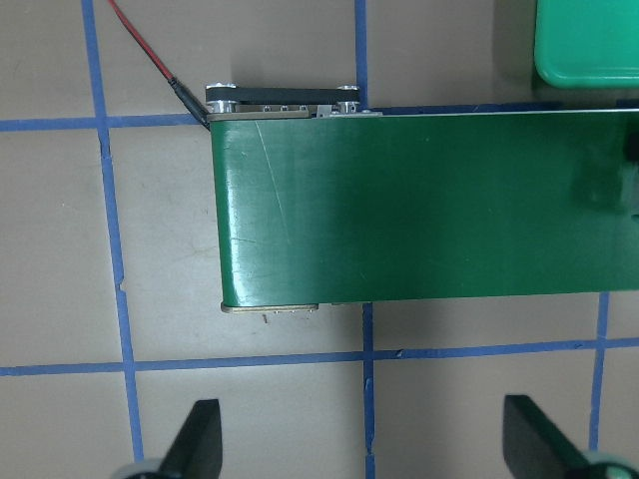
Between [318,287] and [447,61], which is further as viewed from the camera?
[447,61]

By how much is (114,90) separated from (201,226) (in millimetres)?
144

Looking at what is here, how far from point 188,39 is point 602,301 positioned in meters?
0.47

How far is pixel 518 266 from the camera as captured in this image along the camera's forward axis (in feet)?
1.26

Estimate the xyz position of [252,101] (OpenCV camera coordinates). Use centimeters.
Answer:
(-5.6, -10.7, 35.9)

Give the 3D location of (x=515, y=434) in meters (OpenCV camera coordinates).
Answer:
(0.056, 0.058, 0.136)

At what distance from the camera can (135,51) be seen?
0.41 meters

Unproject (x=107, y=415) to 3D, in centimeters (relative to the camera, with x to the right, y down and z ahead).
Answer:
(-22.4, 18.3, 47.6)

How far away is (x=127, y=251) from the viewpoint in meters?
0.44

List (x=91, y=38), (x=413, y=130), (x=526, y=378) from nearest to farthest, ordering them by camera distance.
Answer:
(x=413, y=130)
(x=91, y=38)
(x=526, y=378)

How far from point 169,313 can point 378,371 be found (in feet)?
0.72

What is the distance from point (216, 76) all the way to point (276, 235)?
0.531 feet

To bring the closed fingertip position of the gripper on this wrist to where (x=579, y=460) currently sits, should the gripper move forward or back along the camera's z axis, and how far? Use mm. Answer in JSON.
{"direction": "back", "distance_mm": 50}

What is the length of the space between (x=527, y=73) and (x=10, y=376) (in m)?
0.58

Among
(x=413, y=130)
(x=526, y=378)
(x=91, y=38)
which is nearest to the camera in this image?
(x=413, y=130)

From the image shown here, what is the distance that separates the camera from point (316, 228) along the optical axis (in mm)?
373

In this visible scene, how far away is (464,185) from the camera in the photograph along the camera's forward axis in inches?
14.64

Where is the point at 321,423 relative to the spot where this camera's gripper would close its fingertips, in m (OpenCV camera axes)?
(-0.014, 0.136, 0.325)

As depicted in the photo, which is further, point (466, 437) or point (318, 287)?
point (466, 437)

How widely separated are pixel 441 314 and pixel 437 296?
0.09 metres

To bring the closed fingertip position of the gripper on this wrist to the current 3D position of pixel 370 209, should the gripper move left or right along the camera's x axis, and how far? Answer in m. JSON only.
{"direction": "right", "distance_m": 0.026}

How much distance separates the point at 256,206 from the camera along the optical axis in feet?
1.21

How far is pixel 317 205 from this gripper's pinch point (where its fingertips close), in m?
0.23

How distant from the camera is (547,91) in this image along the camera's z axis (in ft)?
1.41

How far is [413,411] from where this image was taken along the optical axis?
1.594ft

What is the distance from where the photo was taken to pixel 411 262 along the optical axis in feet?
1.25

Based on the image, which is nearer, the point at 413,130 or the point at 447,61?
the point at 413,130
